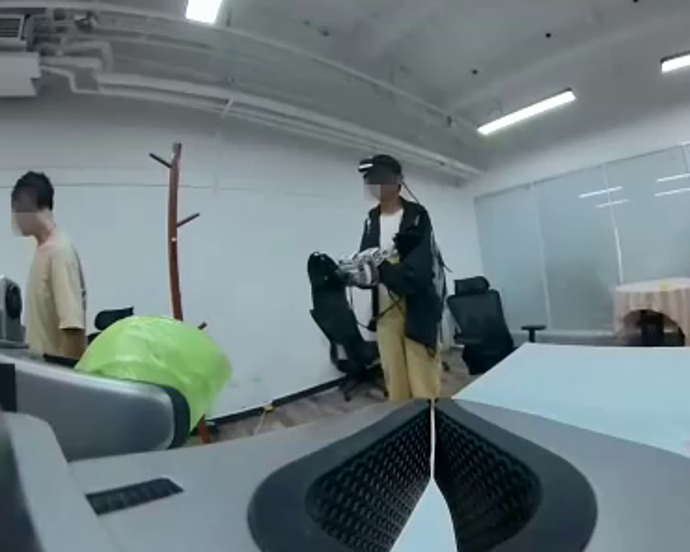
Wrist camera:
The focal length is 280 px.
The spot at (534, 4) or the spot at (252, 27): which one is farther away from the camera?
spot at (252, 27)
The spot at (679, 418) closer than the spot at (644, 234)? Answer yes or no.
Yes.
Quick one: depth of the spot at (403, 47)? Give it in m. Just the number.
2.61
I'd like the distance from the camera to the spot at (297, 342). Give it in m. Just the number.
2.94
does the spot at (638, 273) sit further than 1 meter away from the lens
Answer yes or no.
Yes.
